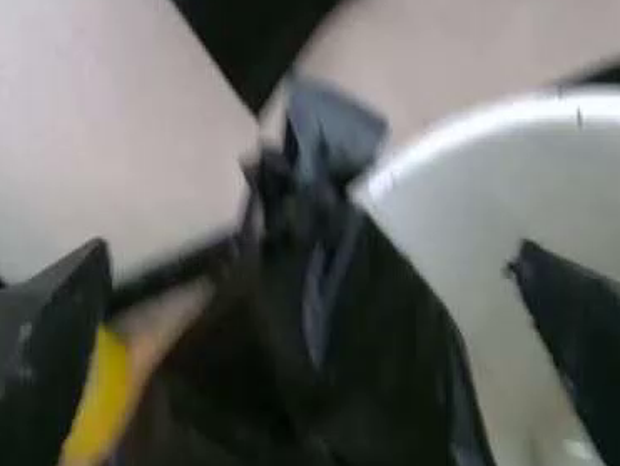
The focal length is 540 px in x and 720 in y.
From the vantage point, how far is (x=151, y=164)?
60.4 cm

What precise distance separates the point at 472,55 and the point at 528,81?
6.1 cm

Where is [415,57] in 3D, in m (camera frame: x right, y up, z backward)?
(0.093, 0.118, -0.512)

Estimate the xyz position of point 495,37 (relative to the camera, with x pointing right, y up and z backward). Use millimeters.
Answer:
(159, 127, -499)

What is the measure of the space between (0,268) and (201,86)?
1.392ft

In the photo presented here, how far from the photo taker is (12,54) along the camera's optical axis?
50.0 cm

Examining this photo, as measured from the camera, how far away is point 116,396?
600 mm

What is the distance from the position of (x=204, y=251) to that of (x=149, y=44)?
0.796 feet

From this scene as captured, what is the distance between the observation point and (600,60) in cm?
51.8

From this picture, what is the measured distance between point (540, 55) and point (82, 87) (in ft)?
1.411

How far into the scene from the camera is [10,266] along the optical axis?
74.0 cm

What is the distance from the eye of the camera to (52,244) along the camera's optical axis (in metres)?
0.703

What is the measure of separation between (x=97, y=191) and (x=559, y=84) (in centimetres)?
49.7

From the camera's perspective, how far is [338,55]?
1.666ft

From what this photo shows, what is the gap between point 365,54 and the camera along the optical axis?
507 millimetres

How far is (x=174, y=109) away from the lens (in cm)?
55.0

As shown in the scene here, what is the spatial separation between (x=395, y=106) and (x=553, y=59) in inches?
5.52

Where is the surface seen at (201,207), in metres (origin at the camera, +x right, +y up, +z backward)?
(-0.132, 0.022, -0.653)
